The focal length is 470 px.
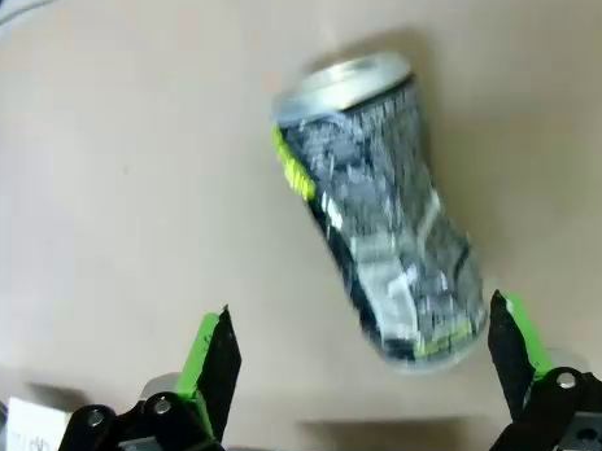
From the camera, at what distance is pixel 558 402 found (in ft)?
0.274

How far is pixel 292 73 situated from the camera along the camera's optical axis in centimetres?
18.0

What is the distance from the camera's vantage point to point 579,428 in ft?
0.273

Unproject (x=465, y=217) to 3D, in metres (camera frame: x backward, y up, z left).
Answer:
(-0.188, 0.003, -0.068)

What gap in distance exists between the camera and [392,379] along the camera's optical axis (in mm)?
250

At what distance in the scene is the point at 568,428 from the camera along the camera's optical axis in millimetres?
78

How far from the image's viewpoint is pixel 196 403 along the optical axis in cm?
10.6

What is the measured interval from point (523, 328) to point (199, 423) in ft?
0.275

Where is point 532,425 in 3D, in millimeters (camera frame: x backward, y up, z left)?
(-79, -40, -44)

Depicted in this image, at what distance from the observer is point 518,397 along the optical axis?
0.105 meters

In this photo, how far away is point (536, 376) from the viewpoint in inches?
3.73

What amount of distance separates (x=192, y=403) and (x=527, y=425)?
75mm

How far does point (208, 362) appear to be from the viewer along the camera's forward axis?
12.2 cm

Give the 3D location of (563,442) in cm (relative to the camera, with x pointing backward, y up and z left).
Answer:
(-8.6, -4.9, -5.7)
